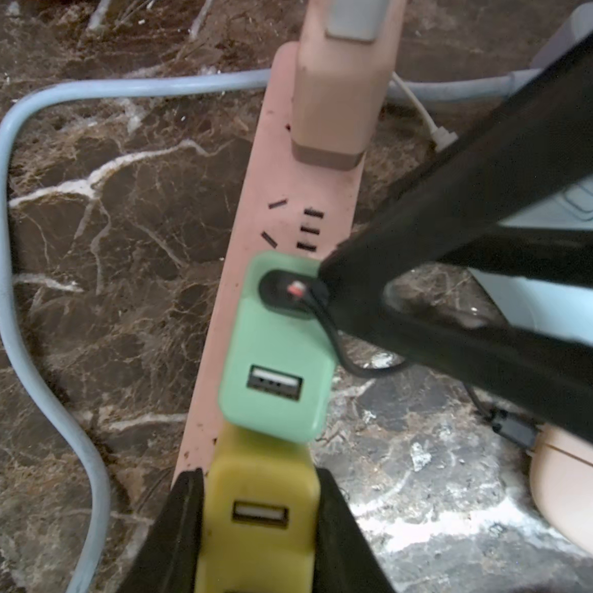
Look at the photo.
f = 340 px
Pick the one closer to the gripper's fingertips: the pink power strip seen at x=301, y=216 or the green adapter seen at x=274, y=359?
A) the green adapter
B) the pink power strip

A)

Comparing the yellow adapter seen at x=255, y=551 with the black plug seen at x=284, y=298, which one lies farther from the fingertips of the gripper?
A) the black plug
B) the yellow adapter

A)

